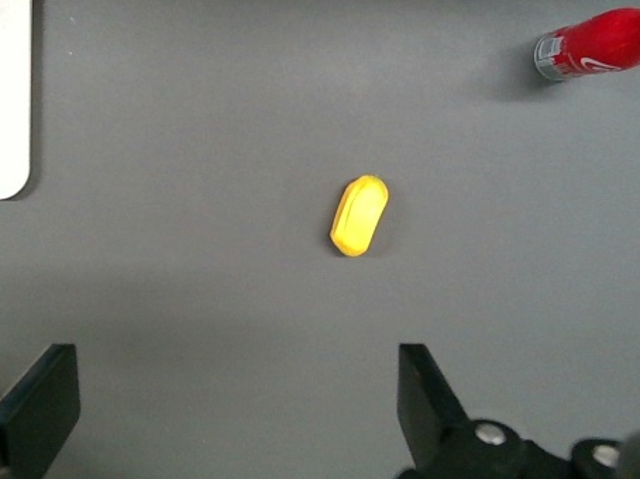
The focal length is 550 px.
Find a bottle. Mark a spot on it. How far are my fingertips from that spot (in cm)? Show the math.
Where the fingertips would meet: pixel (231, 355), depth ≈ 15.5 cm
Bottle: pixel (618, 40), depth ≈ 43.0 cm
Forward = object depth - fingertip depth = 43.0 - 15.5 = 27.5 cm
Right of the fingertips ≈ 29.1 cm
Down from the fingertips ≈ -15.6 cm
Total distance = √(forward² + right² + down²) = √(27.5² + 29.1² + (-15.6)²) = 43.0 cm
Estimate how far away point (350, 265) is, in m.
0.57
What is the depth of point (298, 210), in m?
0.57
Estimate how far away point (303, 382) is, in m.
0.58
